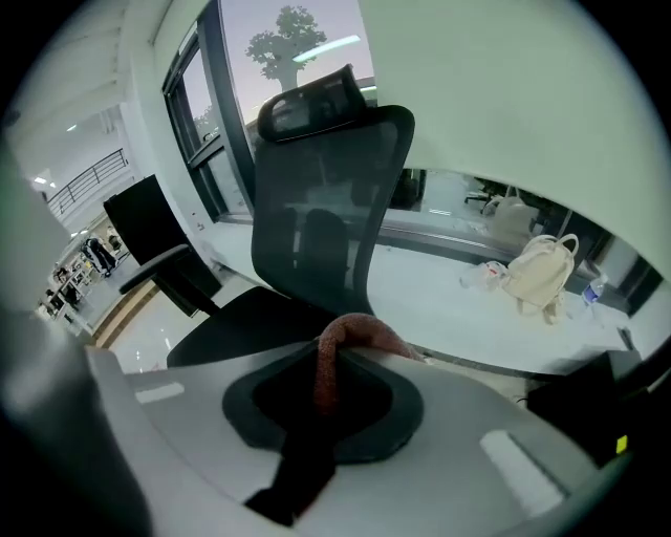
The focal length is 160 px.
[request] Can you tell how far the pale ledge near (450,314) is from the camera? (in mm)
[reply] The depth is 435 mm.
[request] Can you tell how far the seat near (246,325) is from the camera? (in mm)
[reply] The depth is 442 mm.
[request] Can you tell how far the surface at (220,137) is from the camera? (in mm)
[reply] The depth is 729 mm.
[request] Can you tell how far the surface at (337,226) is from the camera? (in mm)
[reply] The depth is 381 mm.
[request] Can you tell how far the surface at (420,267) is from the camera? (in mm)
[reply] The depth is 586 mm.
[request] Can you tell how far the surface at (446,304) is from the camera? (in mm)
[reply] The depth is 455 mm.
